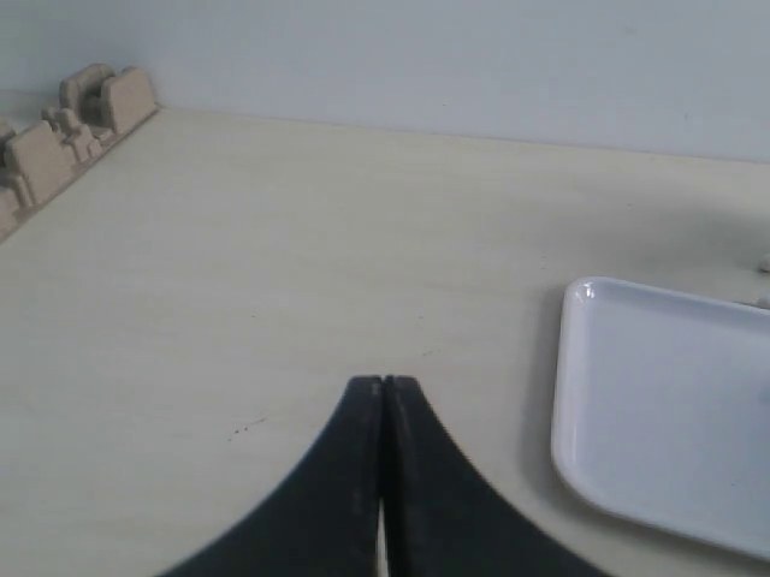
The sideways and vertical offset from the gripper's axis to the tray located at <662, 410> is 16.2 cm right and 13.3 cm down.
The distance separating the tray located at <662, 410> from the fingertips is 28.8 cm.
